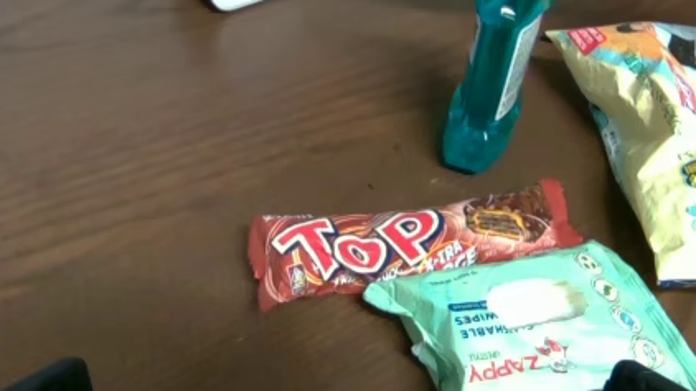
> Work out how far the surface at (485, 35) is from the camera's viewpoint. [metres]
Around 0.265 m.
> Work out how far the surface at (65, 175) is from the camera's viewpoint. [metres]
Around 0.316 m.
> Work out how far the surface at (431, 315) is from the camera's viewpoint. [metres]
Around 0.221 m.
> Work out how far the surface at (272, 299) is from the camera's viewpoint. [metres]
Around 0.258 m.
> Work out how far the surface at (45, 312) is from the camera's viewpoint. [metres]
Around 0.255 m.
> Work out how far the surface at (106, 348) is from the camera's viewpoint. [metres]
Around 0.243 m.
